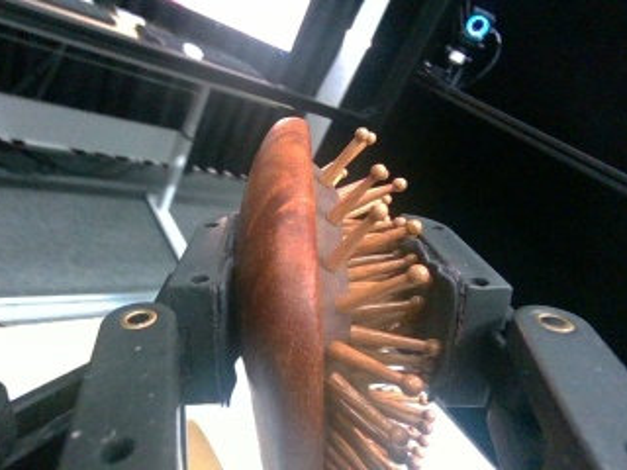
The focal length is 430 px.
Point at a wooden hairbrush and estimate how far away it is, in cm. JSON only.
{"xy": [292, 253], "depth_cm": 7.8}
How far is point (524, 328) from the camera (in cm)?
6.8
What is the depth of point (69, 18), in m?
0.841
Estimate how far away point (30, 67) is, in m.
1.442
